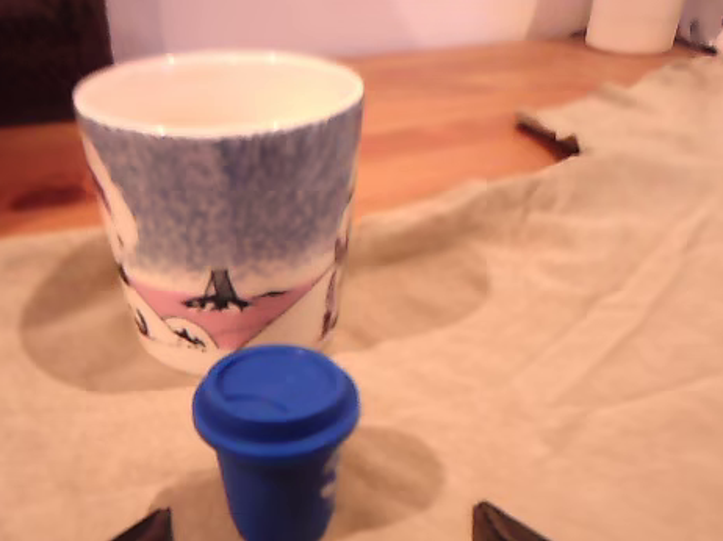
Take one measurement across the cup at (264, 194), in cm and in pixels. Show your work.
True span ~ 7.4 cm
Edges: (106, 231), (356, 173)
Span in pixels = sqrt((356 - 106)**2 + (231 - 173)**2) = 257 px
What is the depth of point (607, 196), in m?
0.318
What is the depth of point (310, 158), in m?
0.181
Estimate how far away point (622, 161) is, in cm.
33.7
